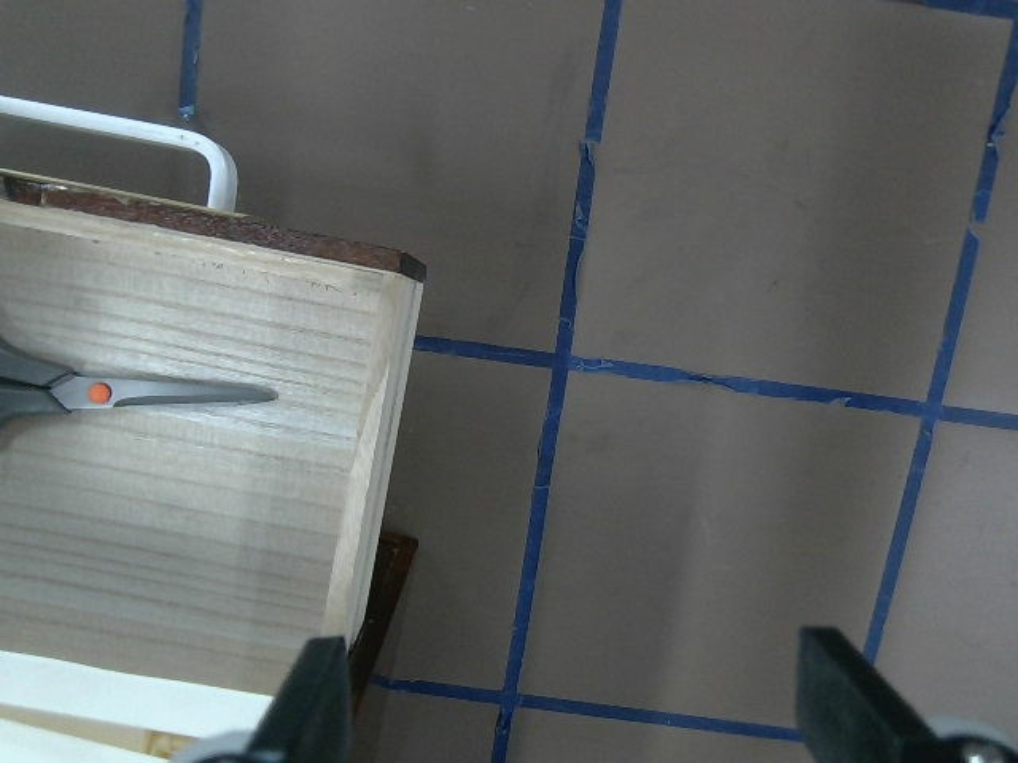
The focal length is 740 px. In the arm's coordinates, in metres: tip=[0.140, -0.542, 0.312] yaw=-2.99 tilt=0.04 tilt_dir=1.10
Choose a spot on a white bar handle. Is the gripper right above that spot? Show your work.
White bar handle: at (26, 110)
Where the gripper would land: (544, 411)
Gap right in the image ≈ -0.221 m
Gap up in the image ≈ 0.157 m
Image right, in the arm's axes = (cos(yaw), sin(yaw)) = (cos(-2.99), sin(-2.99)) = (-0.989, -0.151)
Image up, in the arm's axes = (-sin(yaw), cos(yaw)) = (0.151, -0.989)
Move = gap right × image right + gap up × image up = -0.221 × (-0.989, -0.151) + 0.157 × (0.151, -0.989) = (0.242, -0.122) m
Target = tip + move = (0.140, -0.542) + (0.242, -0.122) = (0.382, -0.664) m
Distance to move = √(0.242² + (-0.122)²) = 0.271 m
Lined up (within 0.02 m)? 0.271 ≥ 0.02, so no
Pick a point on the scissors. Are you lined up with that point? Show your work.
Scissors: at (37, 388)
Where the gripper would land: (544, 411)
Gap right in the image ≈ -0.239 m
Gap up in the image ≈ 0.036 m
Image right, in the arm's axes = (cos(yaw), sin(yaw)) = (cos(-2.99), sin(-2.99)) = (-0.989, -0.151)
Image up, in the arm's axes = (-sin(yaw), cos(yaw)) = (0.151, -0.989)
Move = gap right × image right + gap up × image up = -0.239 × (-0.989, -0.151) + 0.036 × (0.151, -0.989) = (0.242, 0.000) m
Target = tip + move = (0.140, -0.542) + (0.242, 0.000) = (0.382, -0.542) m
Distance to move = √(0.242² + 0.000²) = 0.242 m
Lined up (within 0.02 m)? 0.242 ≥ 0.02, so no
